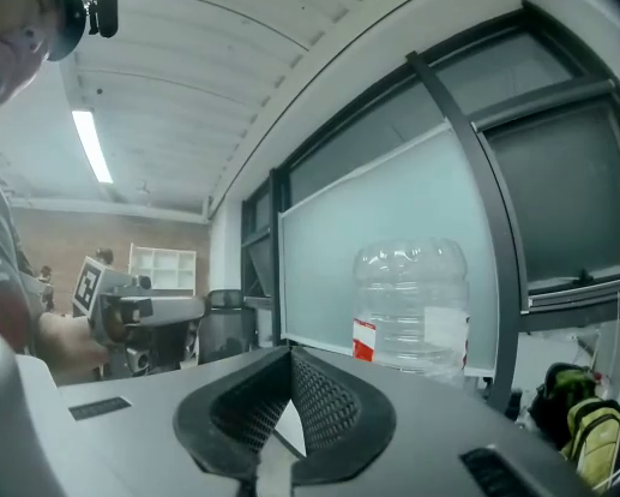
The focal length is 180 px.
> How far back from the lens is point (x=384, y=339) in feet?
0.9 ft.
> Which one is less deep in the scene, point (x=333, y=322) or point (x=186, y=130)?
Point (x=333, y=322).
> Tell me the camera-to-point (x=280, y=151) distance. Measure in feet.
5.5 ft.
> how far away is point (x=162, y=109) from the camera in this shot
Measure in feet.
3.7 ft.
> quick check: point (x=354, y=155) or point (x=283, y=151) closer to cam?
Point (x=354, y=155).
